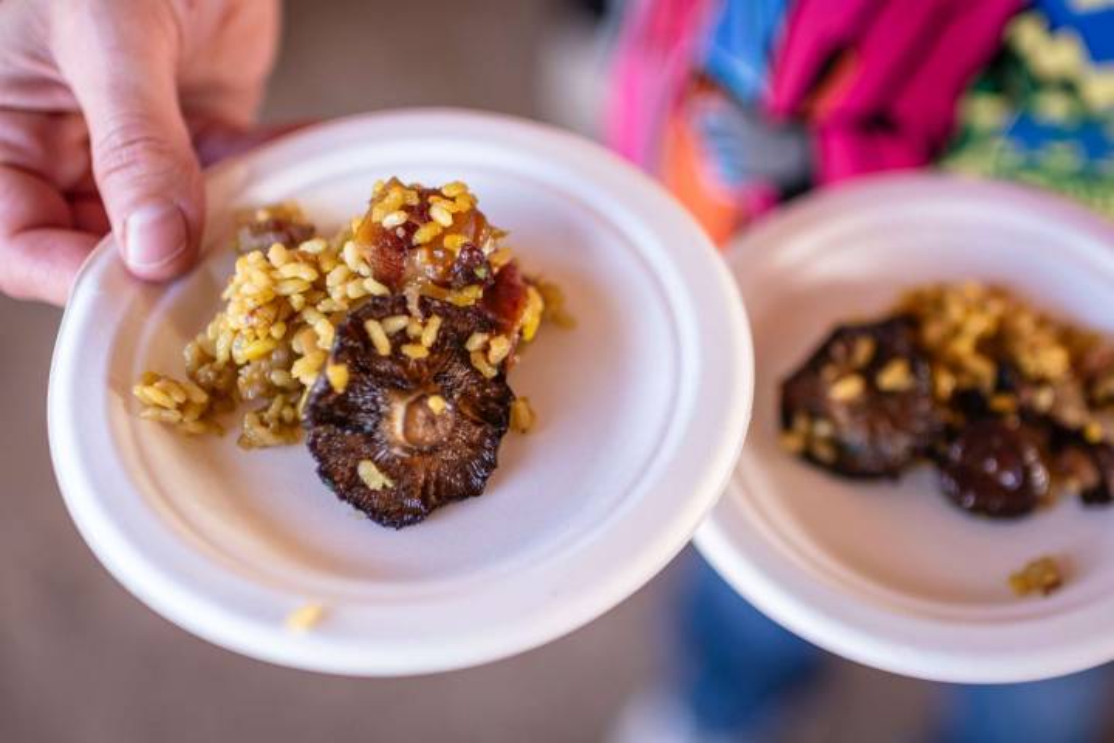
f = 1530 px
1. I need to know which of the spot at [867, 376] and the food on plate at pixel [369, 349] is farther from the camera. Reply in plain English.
The spot at [867, 376], by depth.
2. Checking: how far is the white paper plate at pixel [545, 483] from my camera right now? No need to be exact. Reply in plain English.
Roughly 37 centimetres from the viewpoint.
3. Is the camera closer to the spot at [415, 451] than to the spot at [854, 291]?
Yes.
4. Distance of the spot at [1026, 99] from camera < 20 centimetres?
No.
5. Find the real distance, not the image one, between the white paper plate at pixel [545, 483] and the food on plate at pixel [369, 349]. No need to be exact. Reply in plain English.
Roughly 5 centimetres in a straight line.
